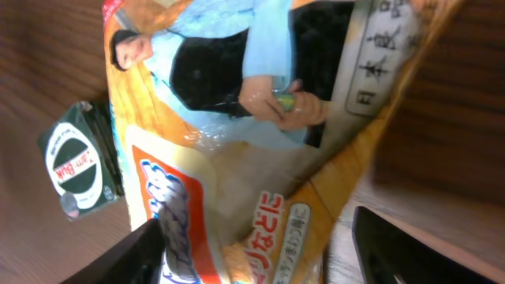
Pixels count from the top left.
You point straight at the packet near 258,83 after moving 0.1 inches right and 2.2 inches up.
